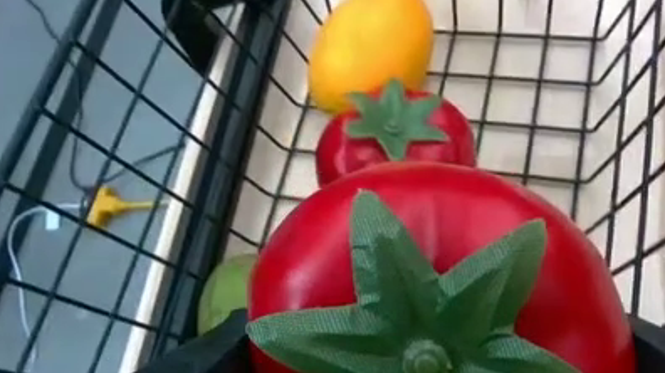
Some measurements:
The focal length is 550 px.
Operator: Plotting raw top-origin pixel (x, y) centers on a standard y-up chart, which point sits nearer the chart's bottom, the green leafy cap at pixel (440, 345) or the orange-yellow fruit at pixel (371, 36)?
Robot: the orange-yellow fruit
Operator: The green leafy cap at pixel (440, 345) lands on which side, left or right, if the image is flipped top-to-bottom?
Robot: right
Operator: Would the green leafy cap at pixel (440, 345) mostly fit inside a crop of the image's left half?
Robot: no
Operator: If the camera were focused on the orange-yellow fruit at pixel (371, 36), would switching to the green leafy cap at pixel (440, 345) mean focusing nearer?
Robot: yes
